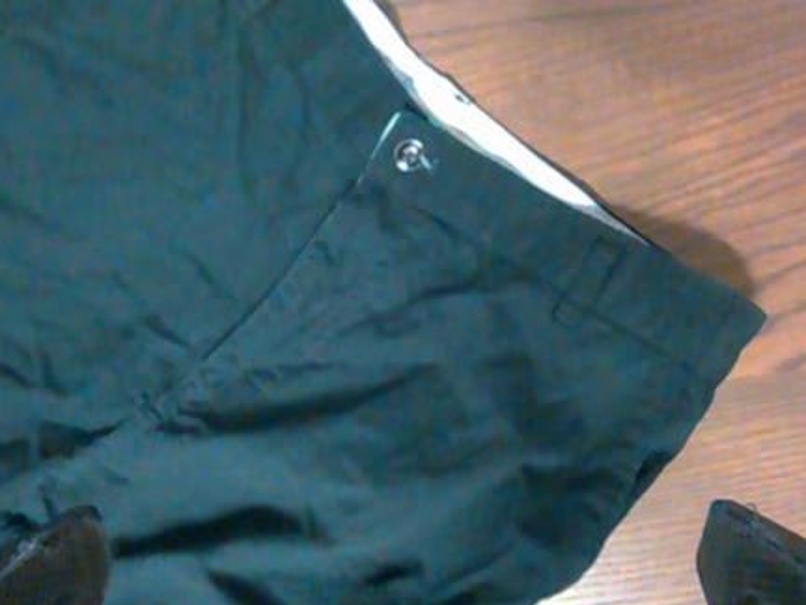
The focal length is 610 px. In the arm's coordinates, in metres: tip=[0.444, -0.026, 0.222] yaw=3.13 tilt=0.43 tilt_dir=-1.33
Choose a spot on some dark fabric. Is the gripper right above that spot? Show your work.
Dark fabric: pixel (359, 372)
Where the gripper would land: (449, 392)
Gap right in the picture: about -0.049 m
Gap up in the picture: about 0.010 m
Picture right, in the arm's axes = (cos(yaw), sin(yaw)) = (cos(3.13), sin(3.13)) = (-1.000, 0.012)
Picture up, in the arm's axes = (-sin(yaw), cos(yaw)) = (-0.012, -1.000)
Move = gap right * picture right + gap up * picture up = -0.049 * (-1.000, 0.012) + 0.010 * (-0.012, -1.000) = (0.049, -0.011) m
New position = tip + move = (0.444, -0.026) + (0.049, -0.011) = (0.493, -0.037) m
Distance to move = sqrt(0.049^2 + (-0.011)^2) = 0.050 m
Lined up (within 0.02 m)? 0.050 >= 0.02, so no
